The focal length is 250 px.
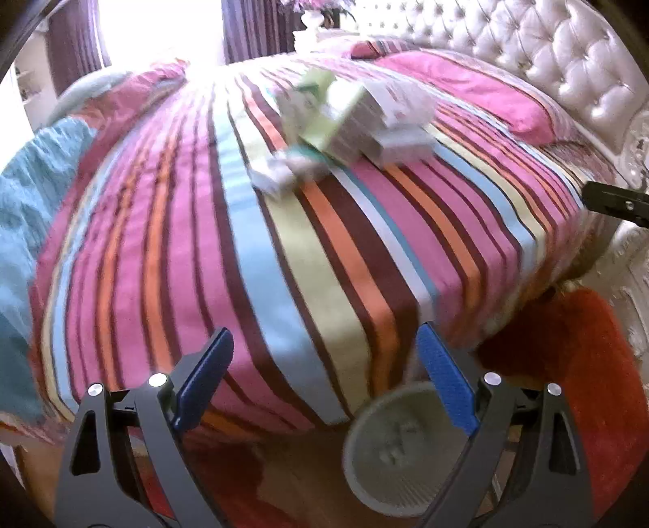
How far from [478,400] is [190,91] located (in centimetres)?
106.2

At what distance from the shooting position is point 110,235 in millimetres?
228

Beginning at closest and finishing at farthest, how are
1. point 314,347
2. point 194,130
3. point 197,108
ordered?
point 314,347 < point 194,130 < point 197,108

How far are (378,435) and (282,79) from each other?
974mm

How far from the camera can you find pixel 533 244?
0.705 feet

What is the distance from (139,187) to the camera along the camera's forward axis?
283 mm

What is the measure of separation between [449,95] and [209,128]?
0.604 metres

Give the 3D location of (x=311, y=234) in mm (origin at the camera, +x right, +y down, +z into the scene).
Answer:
(-11, -26, 211)

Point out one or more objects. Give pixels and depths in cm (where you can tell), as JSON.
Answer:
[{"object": "white mesh basket", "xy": [390, 447]}, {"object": "striped bed", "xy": [284, 252], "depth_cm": 20.1}, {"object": "red rug", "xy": [588, 386]}]

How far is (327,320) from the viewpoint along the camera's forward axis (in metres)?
0.176

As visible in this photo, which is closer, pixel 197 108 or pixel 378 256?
pixel 378 256

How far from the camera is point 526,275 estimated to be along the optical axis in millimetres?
235

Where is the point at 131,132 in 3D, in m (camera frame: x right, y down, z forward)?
(-0.536, -0.368, 0.464)

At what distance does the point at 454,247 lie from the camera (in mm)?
204

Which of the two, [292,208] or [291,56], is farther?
[291,56]

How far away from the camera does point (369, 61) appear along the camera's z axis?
79.2 cm

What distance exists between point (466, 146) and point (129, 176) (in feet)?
1.816

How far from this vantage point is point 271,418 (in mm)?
220
